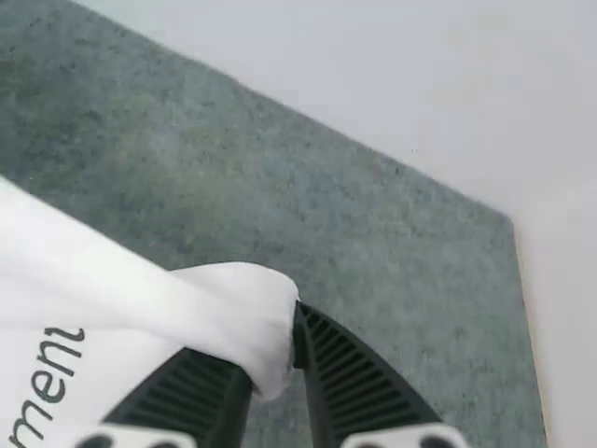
the grey mat near <307, 196> distance from lens - 0.37 meters
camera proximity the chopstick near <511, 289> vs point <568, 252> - chopstick not visible
distance from point <554, 393> to point <273, 48> - 0.43 meters
point <505, 306> depth from viewpoint - 0.46 meters
